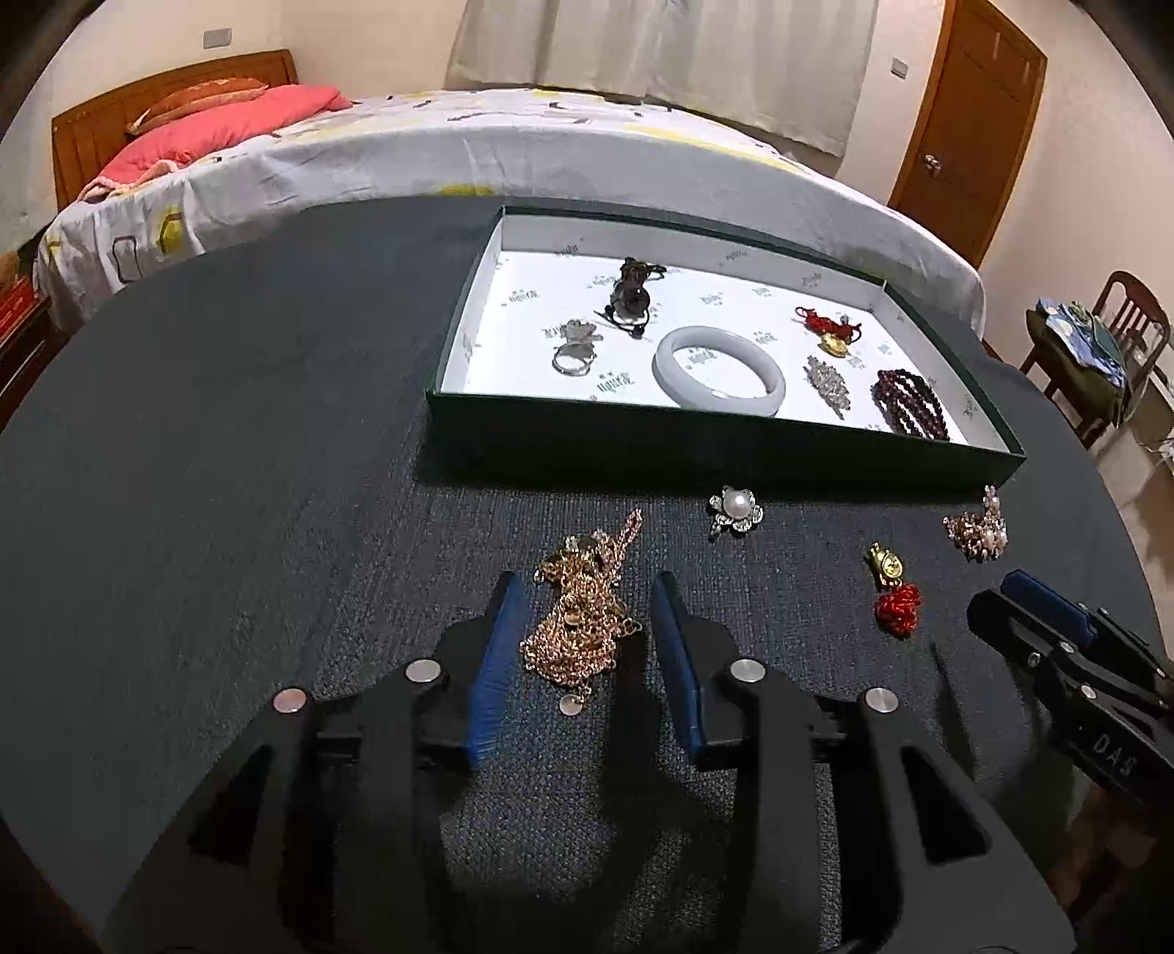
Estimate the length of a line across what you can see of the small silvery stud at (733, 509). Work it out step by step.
Real size ≈ 1.7 cm
Edges: (729, 486), (738, 532)
Apparent size = sqrt((738 - 729)^2 + (532 - 486)^2) = 47 px
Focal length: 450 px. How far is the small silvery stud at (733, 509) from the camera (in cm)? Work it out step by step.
Distance = focal length * real size / apparent size = 450 * 1.7 / 47 = 16.3 cm
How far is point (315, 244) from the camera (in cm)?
29.4
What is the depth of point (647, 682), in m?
0.123
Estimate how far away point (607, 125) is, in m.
0.497
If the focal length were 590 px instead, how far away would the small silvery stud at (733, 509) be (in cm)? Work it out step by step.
Distance = focal length * real size / apparent size = 590 * 1.7 / 47 = 21.3 cm
